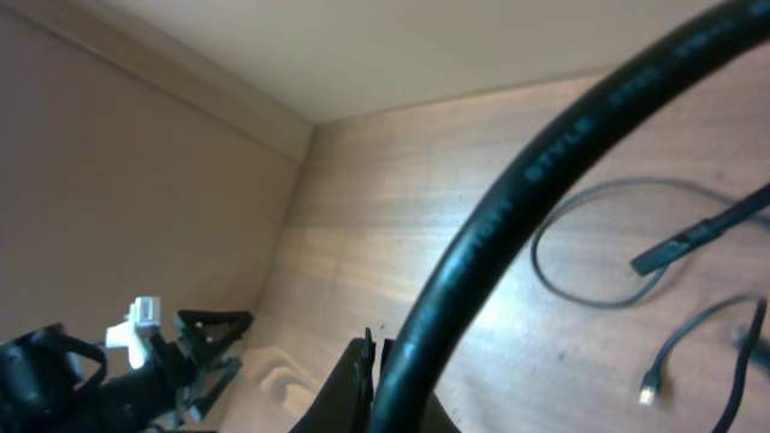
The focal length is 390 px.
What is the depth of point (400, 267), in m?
0.685
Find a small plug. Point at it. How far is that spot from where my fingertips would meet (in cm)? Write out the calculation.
Where the fingertips would meet: at (380, 358), depth ≈ 9.5 cm
Small plug: at (651, 383), depth ≈ 40.1 cm
Forward = object depth - fingertip depth = 40.1 - 9.5 = 30.6 cm
Right of the fingertips ≈ 28.1 cm
Down from the fingertips ≈ 13.9 cm
Straight-line distance = sqrt(forward^2 + right^2 + down^2) = sqrt(30.6^2 + 28.1^2 + 13.9^2) = 43.8 cm
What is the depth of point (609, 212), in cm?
48.2
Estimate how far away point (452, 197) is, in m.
0.654
